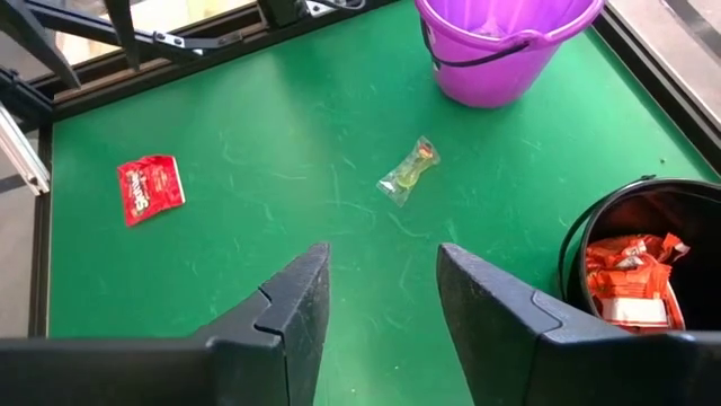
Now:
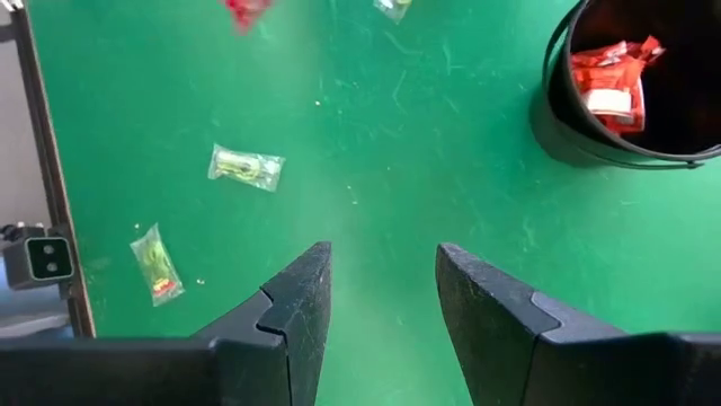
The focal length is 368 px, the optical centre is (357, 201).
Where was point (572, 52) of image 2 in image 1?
[587, 244]
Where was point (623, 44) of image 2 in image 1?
[641, 241]
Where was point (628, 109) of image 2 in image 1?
[662, 318]
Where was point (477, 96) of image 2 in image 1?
hidden
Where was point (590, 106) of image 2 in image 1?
[619, 317]
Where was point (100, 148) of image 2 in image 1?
[93, 338]
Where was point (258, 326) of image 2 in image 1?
on the gripper
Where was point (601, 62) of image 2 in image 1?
[620, 262]
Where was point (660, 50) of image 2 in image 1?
[684, 247]
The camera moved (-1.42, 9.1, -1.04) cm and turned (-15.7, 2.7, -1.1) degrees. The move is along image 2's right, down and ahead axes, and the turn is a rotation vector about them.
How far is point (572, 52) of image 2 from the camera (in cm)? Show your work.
Match in image 1: (587, 244)
Lens distortion: small
Corrected for the turn = (587, 244) rotated by (15.7, -2.7, 1.1) degrees = (565, 147)
Shift in y = 147 − 52 = 95 px
Pixels from centre = 147 − 201 = -54 px
Depth = (focal length × move down − pixels from centre × move ahead) / shift = (368 × 9.1 − (-54) × (-1.04)) / 95 = (3348.8 − 56.16) / 95 = 3292.64 / 95 = 34.7 cm
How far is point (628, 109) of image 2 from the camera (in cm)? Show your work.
Match in image 1: (662, 318)
Lens distortion: small
Corrected for the turn = (662, 318) rotated by (15.7, -2.7, 1.1) degrees = (619, 216)
Shift in y = 216 − 109 = 107 px
Pixels from centre = 216 − 201 = 15 px
Depth = (focal length × move down − pixels from centre × move ahead) / shift = (368 × 9.1 − 15 × (-1.04)) / 107 = (3348.8 − (-15.6)) / 107 = 3364.4 / 107 = 31.4 cm
